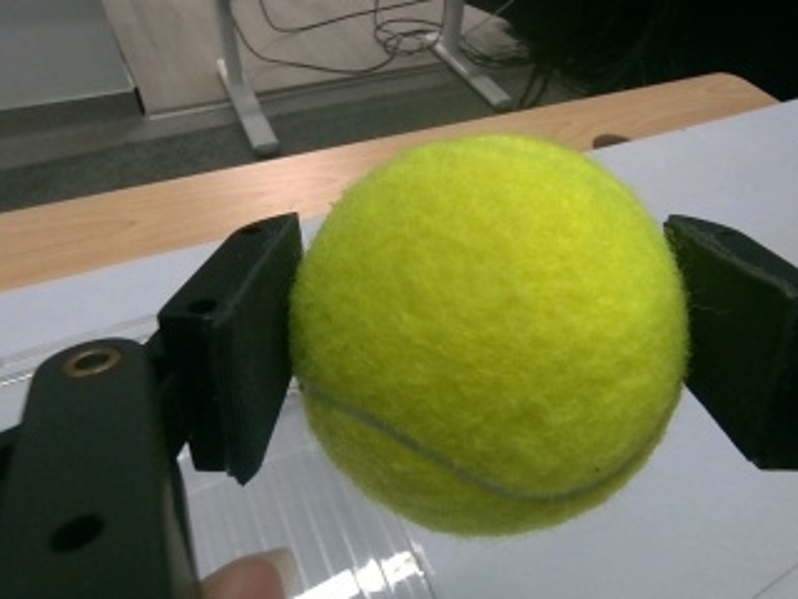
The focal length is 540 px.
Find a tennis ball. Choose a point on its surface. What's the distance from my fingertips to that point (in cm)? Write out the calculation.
Where the fingertips would meet: pixel (470, 276), depth ≈ 10.8 cm
Tennis ball: pixel (487, 333), depth ≈ 6.0 cm
Ahead = object depth − fingertip depth = 6.0 − 10.8 = -4.8 cm
Right of the fingertips ≈ 0.0 cm
Down from the fingertips ≈ 0.8 cm
Straight-line distance = √(ahead² + right² + down²) = √((-4.8)² + 0.0² + 0.8²) = 4.9 cm
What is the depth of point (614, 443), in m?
0.066
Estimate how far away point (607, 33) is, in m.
1.757
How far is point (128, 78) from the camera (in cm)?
159.6
